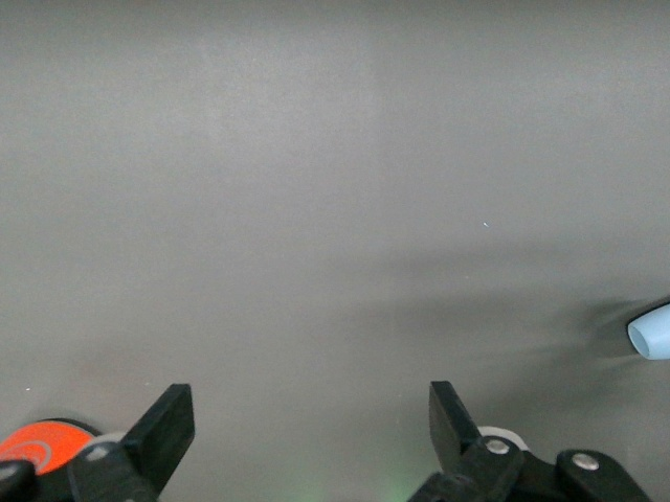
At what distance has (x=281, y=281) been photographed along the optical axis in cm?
57.0

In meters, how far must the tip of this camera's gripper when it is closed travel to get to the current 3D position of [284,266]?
0.409

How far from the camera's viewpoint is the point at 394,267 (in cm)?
56.4

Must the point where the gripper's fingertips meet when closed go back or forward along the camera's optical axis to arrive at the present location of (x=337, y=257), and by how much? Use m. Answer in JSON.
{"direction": "forward", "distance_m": 0.398}

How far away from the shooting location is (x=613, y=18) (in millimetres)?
496

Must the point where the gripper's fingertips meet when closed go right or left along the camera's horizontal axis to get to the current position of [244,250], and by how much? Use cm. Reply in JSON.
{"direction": "left", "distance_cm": 11.9}

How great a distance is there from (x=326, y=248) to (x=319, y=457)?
334 mm

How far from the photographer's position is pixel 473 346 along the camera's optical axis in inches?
23.22

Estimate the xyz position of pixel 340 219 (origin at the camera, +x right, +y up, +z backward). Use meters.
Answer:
(0.003, 0.049, -0.551)

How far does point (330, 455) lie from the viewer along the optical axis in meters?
0.631

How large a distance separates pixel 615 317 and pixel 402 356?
31.1 centimetres

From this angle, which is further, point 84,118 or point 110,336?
point 110,336

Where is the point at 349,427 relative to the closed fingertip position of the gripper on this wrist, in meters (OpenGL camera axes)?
(0.027, -0.201, -0.455)

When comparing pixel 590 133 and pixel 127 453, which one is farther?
pixel 590 133

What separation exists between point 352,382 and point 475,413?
195mm

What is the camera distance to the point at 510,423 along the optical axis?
2.023 ft

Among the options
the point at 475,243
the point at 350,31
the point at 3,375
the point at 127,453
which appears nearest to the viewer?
the point at 127,453

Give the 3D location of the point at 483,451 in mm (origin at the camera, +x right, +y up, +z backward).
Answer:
(37, -51, -104)

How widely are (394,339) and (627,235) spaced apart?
0.352 m

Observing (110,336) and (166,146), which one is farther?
(110,336)

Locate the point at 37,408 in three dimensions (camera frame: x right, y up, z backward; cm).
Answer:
(-46.2, -23.5, -61.7)

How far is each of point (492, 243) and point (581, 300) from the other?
158mm

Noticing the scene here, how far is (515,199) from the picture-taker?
1.785 ft

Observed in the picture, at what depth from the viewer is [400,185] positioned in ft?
1.775

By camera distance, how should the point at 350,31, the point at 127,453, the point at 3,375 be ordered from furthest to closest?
the point at 3,375 → the point at 350,31 → the point at 127,453

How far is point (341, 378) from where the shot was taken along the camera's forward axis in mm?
601

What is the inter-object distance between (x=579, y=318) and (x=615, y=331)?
0.058m
